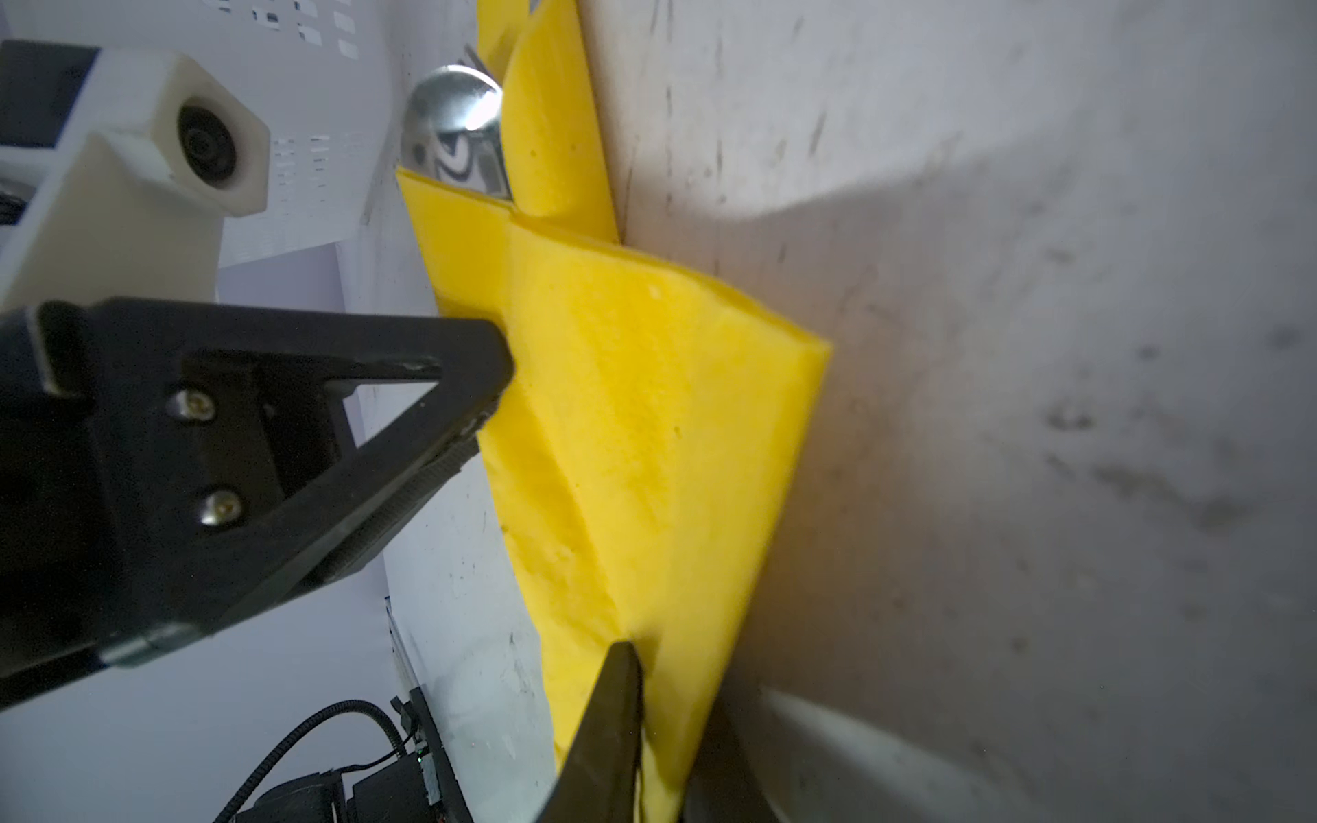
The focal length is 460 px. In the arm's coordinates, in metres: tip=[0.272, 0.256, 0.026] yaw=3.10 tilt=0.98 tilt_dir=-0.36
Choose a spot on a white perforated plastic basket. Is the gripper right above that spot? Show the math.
White perforated plastic basket: at (299, 58)
Where the gripper would land: (677, 644)
Offset right in the image ≈ -0.180 m
Offset up in the image ≈ 0.154 m
Image right, in the arm's axes = (cos(yaw), sin(yaw)) = (cos(3.10), sin(3.10)) = (-0.999, 0.042)
Image up, in the arm's axes = (-sin(yaw), cos(yaw)) = (-0.042, -0.999)
Move = offset right × image right + offset up × image up = -0.180 × (-0.999, 0.042) + 0.154 × (-0.042, -0.999) = (0.173, -0.161) m
Goal = tip + move = (0.272, 0.256) + (0.173, -0.161) = (0.445, 0.095) m
Distance to move = √(0.173² + (-0.161)²) = 0.236 m
Lined up (within 0.02 m)? 0.236 ≥ 0.02, so no
